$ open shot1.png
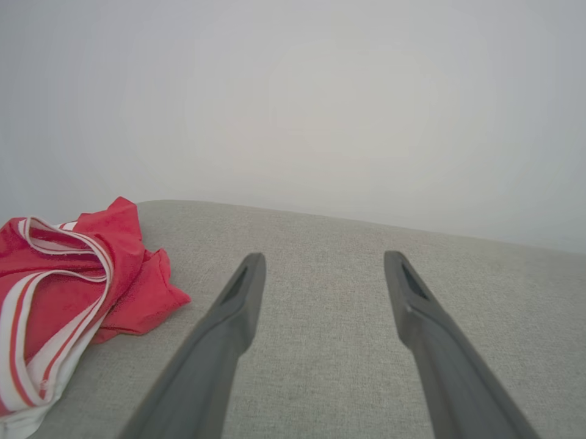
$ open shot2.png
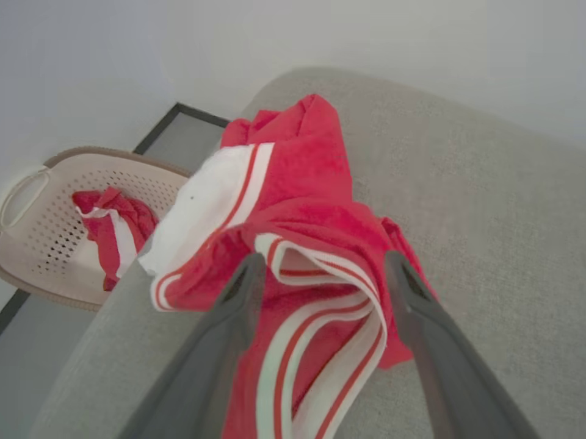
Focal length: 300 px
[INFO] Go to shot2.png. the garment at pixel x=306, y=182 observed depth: 193 mm.
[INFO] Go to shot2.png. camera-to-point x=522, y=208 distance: 228 mm.
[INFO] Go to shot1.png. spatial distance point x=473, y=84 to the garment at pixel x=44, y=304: 636 mm.
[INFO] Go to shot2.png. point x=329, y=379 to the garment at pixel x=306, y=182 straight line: 112 mm.
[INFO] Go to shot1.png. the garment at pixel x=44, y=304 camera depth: 222 mm.
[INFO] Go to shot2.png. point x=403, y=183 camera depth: 244 mm.
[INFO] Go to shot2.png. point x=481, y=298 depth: 198 mm.
